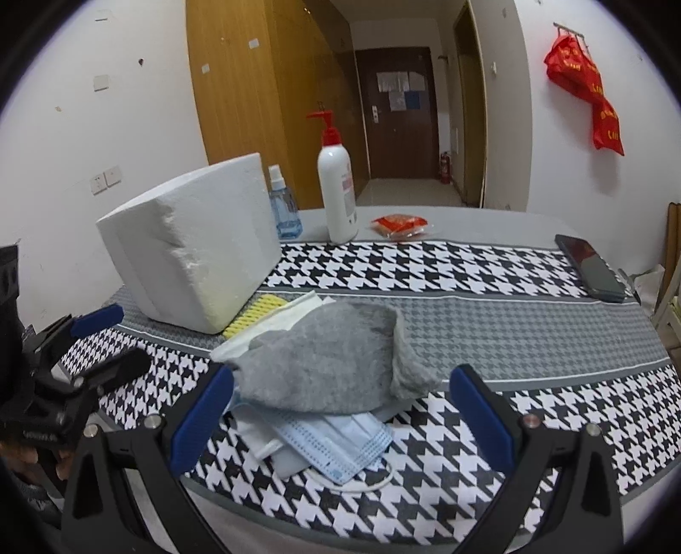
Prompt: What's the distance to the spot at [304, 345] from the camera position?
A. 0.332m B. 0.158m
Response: B. 0.158m

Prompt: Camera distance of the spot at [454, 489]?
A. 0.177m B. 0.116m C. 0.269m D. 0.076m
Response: B. 0.116m

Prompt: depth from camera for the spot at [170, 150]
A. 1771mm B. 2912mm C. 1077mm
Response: C. 1077mm

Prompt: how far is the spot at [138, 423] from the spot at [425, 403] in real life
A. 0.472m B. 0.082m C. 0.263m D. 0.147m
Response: C. 0.263m

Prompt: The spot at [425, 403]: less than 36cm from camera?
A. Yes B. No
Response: A. Yes

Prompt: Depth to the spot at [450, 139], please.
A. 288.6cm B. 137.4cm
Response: A. 288.6cm

